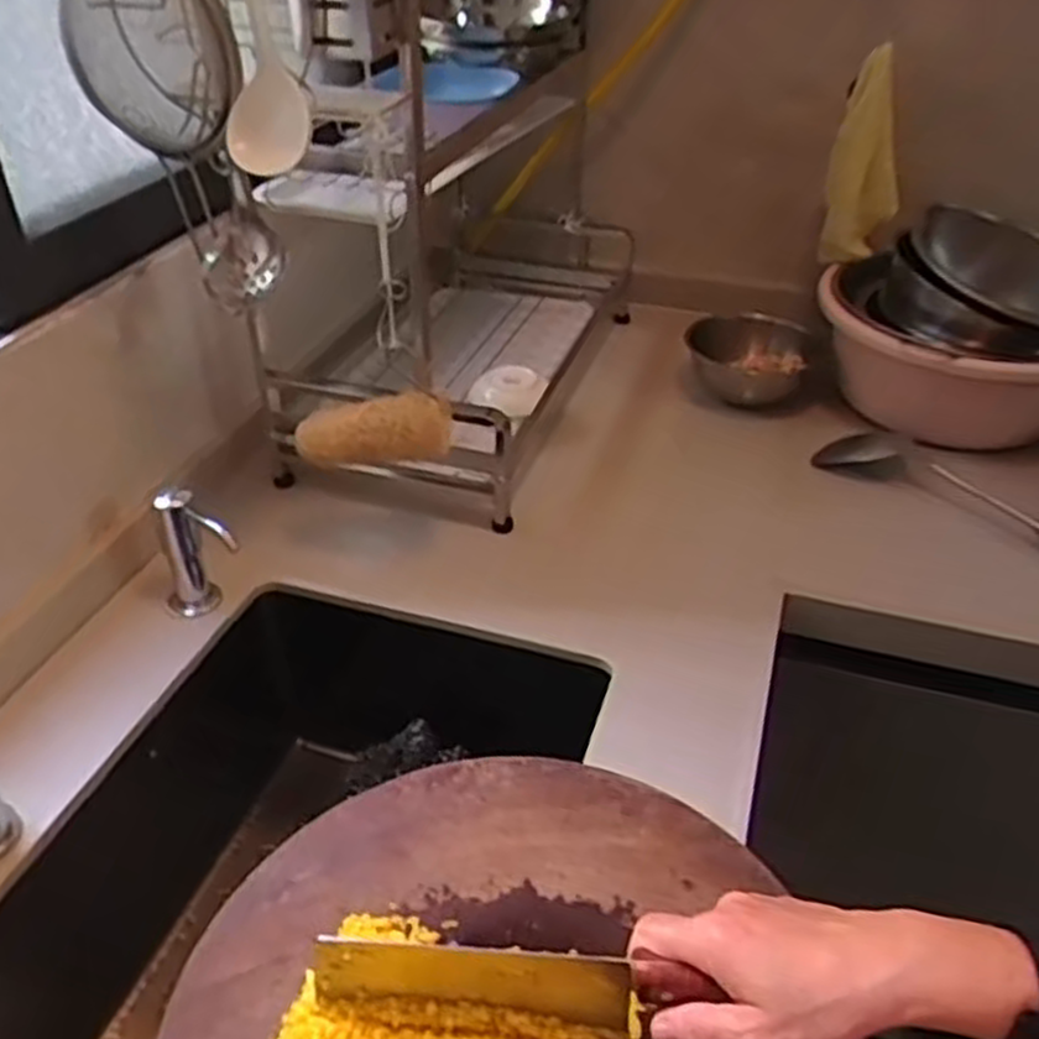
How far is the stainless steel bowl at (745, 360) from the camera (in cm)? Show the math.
Opposite edges: (684, 342), (808, 342)
Actual size: about 15.3 cm
Size in pixels = 808 - 684 = 124 px
Focal length: about 930 px
Distance from the camera = focal length * actual size / size in pixels = 930 * 15.3 / 124 = 114.8 cm
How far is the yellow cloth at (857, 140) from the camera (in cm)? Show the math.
Opposite edges: (878, 45), (856, 260)
Actual size: about 24.7 cm
Size in pixels = sqrt((878 - 856)^2 + (260 - 45)^2) = 216 px
Distance from the camera = focal length * actual size / size in pixels = 930 * 24.7 / 216 = 106.3 cm
